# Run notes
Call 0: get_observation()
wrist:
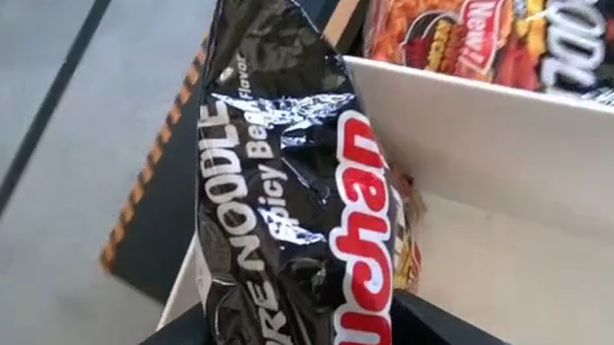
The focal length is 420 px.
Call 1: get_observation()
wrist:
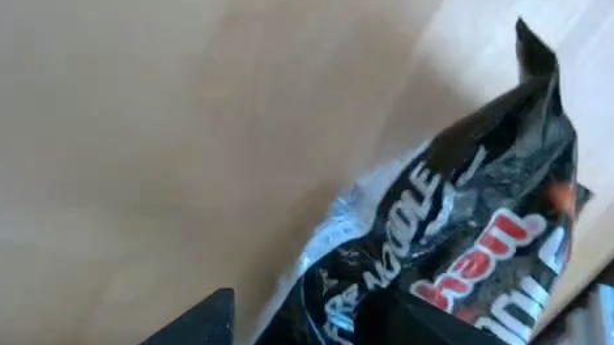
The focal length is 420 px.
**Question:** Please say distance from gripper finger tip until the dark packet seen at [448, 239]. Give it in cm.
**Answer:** 3.8

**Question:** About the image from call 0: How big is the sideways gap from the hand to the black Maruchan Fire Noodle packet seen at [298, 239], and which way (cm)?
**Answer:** left 0.5

